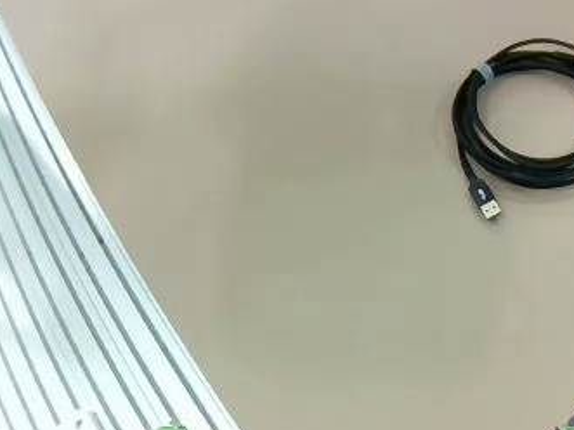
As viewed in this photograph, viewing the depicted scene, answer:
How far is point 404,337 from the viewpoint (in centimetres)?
44.6

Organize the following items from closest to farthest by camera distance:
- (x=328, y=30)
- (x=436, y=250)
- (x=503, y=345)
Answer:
(x=503, y=345), (x=436, y=250), (x=328, y=30)

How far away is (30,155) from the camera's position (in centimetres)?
82.9

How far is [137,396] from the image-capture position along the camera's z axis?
2.076ft

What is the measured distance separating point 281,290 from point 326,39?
10.08 inches

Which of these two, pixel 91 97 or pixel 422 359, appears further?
pixel 91 97

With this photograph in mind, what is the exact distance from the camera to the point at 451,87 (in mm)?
536

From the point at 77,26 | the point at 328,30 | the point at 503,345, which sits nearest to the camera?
the point at 503,345

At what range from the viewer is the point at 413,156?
513mm

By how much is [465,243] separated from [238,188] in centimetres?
19.6

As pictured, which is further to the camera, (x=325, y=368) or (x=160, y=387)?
(x=160, y=387)

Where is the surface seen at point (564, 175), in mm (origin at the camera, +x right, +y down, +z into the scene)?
(215, -35, 460)

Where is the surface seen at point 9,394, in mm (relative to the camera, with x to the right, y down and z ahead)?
(-331, 200, 673)

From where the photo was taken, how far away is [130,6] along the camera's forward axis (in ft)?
2.272

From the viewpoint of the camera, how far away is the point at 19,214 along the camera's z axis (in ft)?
2.585

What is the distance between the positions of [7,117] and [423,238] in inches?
26.85

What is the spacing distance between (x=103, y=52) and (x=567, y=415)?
580mm

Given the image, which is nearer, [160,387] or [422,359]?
[422,359]

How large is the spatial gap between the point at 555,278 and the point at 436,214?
106 millimetres

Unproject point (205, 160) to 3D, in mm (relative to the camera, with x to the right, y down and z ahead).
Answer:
(-73, -49, 562)

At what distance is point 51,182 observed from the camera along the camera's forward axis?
31.29 inches

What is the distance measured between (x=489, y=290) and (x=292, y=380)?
161mm

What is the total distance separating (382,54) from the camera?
1.869 feet
